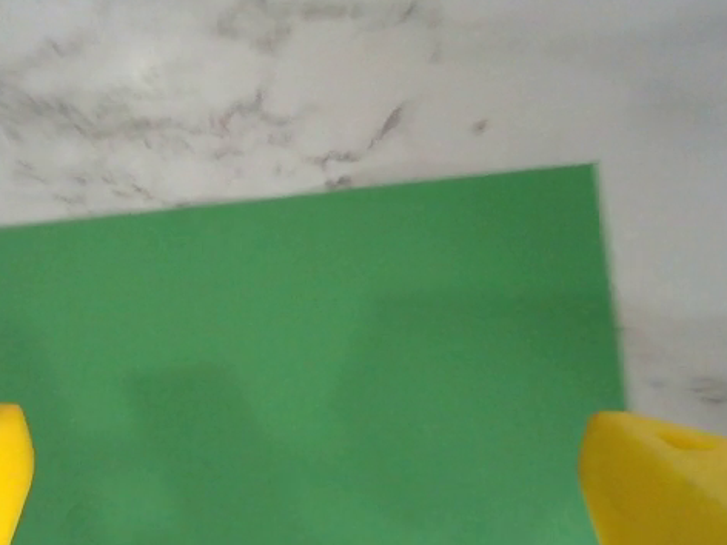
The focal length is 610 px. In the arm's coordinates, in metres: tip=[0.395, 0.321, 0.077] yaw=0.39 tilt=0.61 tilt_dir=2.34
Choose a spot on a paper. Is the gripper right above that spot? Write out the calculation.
Paper: pixel (339, 379)
Where the gripper would land: (373, 376)
Offset right in the image: about -0.009 m
Offset up in the image: about -0.001 m
Image right, in the arm's axes = (cos(yaw), sin(yaw)) = (cos(0.39), sin(0.39)) = (0.925, 0.380)
Image up, in the arm's axes = (-sin(yaw), cos(yaw)) = (-0.380, 0.925)
Move = offset right * image right + offset up * image up = -0.009 * (0.925, 0.380) + (-0.001) * (-0.380, 0.925) = (-0.008, -0.004) m
New position = tip + move = (0.395, 0.321) + (-0.008, -0.004) = (0.387, 0.317) m
Distance to move = sqrt((-0.008)^2 + (-0.004)^2) = 0.009 m
Lined up (within 0.02 m)? 0.009 < 0.02, so yes
